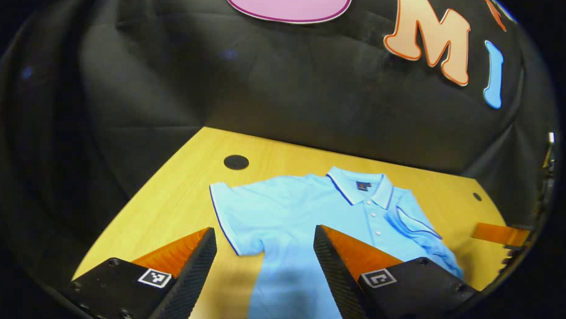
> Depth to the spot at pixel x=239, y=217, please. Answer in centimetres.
28.4 centimeters
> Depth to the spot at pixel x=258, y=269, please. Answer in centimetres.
21.5 centimeters
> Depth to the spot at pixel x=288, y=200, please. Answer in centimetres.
34.4 centimeters
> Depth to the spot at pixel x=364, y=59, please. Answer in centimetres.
35.7 centimeters
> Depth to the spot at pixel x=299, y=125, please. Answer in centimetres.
47.6 centimeters
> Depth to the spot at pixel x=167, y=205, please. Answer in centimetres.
26.0 centimeters
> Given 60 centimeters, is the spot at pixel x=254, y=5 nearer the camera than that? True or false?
true
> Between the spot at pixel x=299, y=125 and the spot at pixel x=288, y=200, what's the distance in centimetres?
22.4 centimeters
